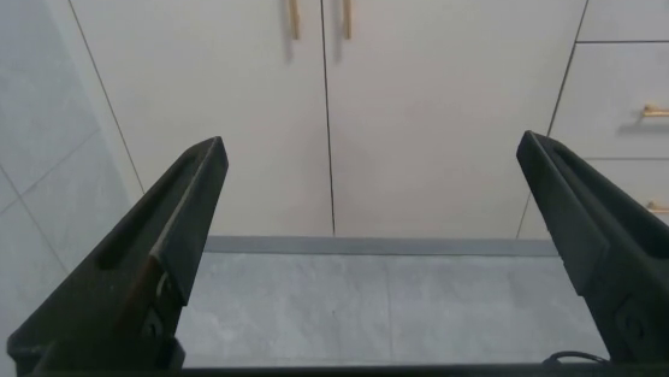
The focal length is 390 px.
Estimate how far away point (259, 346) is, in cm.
81.9
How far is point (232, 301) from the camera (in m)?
0.909
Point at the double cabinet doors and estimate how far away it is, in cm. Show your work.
Position in the image: (317, 52)
Endpoints: (106, 90), (558, 90)
Apparent span = 558 - 106 = 452 px
True span ≈ 80.7 cm
Depth = focal length * true span / apparent span = 390 * 80.7 / 452 = 69.6 cm
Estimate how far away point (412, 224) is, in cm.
87.3
